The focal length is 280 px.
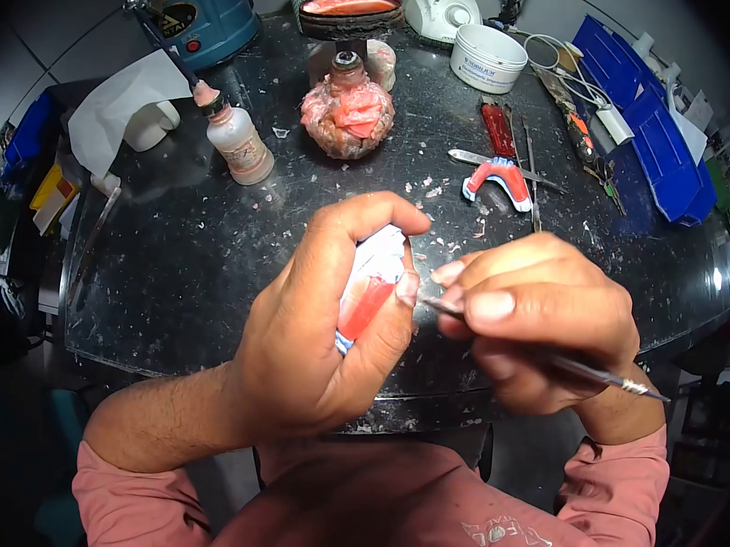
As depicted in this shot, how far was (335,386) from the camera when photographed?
11.0cm

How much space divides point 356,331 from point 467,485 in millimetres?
258

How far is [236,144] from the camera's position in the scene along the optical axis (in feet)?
0.620

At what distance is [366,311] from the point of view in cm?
10.7

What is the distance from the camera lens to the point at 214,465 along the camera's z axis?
0.800 m

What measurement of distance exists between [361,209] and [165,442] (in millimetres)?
202

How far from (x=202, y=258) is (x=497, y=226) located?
0.909 ft

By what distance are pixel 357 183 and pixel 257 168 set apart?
0.093 meters

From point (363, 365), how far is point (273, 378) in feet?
0.118

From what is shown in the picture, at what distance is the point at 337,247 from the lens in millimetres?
96

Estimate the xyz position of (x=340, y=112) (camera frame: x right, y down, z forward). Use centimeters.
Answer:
(-1.7, -11.9, 18.2)

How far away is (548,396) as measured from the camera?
0.089 meters

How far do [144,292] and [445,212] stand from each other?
0.306m

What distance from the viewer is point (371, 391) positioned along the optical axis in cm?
11.1

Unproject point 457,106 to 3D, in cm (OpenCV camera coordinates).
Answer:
(10.9, -19.3, 27.0)

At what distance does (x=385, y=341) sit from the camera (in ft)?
0.347

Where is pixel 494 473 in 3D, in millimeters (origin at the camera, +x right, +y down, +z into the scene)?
(561, 838, 870)

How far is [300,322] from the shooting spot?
0.095m
